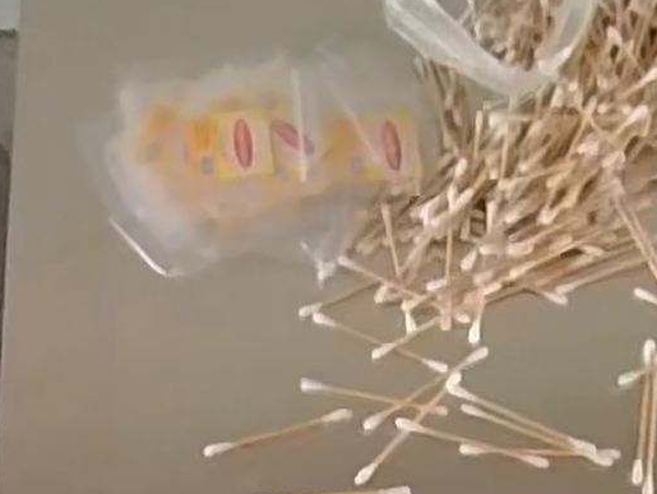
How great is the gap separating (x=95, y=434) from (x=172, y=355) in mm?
54

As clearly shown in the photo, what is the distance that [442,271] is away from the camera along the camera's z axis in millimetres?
501

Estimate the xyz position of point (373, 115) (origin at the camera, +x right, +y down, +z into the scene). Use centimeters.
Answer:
(2.3, -6.9, 52.2)

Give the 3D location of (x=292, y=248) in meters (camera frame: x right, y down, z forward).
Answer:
(-0.018, 0.001, 0.502)

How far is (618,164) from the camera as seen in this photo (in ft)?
1.67

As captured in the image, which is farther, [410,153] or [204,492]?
[410,153]

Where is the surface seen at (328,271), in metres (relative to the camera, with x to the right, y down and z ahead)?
(0.000, 0.012, 0.502)

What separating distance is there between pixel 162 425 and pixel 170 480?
0.086 ft

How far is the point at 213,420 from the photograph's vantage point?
18.71 inches

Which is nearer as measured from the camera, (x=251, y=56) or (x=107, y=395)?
(x=107, y=395)

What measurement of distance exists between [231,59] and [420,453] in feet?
0.80

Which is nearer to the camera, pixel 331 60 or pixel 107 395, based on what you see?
pixel 107 395

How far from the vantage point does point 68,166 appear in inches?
20.62

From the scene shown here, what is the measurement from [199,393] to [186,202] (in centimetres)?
9.8

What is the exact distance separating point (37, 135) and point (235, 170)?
0.380ft

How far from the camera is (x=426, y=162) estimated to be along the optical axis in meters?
0.52

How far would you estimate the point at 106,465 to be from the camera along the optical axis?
46.0 cm

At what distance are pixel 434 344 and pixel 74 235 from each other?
190 mm

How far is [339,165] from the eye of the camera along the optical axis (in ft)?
1.67

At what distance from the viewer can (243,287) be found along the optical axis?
49.7cm

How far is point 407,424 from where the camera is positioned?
0.47 meters
